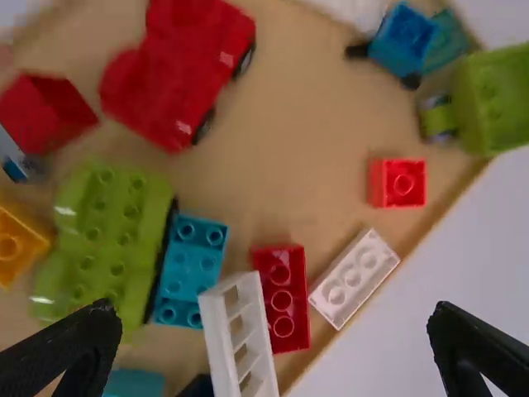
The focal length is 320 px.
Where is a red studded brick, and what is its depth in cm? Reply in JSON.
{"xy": [282, 298], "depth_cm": 19.8}
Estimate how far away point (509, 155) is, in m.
0.26
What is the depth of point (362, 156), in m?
0.23
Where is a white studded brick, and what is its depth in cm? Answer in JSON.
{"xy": [355, 277], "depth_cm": 21.8}
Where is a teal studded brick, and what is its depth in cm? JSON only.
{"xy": [189, 268], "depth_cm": 18.9}
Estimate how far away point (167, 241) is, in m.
0.19
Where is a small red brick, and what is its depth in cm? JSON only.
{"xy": [397, 183], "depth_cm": 21.7}
